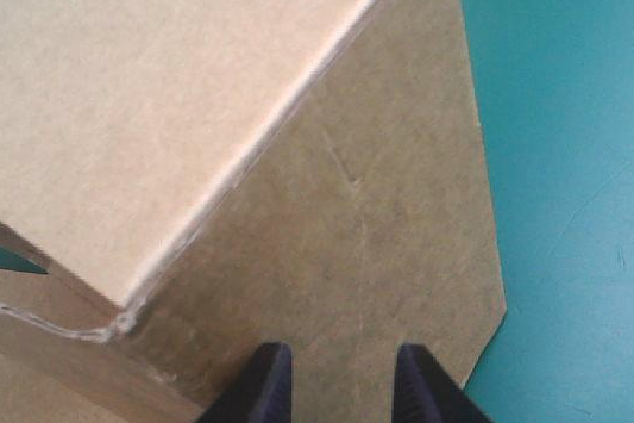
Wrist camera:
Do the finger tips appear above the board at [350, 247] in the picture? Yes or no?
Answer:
No.
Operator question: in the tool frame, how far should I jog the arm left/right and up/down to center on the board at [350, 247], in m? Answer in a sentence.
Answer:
The sideways and vertical offset from the gripper's axis to the board at [350, 247] is 0.002 m to the right and 0.025 m up.
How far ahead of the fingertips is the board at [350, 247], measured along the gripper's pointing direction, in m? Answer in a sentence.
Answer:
The remaining forward travel before the fingers are even with the board at [350, 247] is 0.014 m.
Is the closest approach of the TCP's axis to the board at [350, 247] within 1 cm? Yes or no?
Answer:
no
